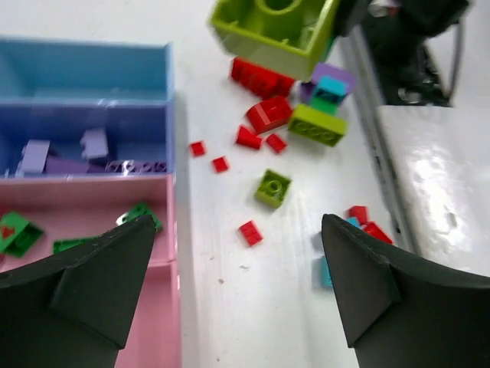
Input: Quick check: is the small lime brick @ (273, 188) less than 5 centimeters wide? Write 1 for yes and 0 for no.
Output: 1
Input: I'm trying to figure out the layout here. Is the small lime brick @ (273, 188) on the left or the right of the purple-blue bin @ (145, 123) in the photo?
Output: Right
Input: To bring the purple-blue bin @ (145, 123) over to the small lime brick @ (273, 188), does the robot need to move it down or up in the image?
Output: Down
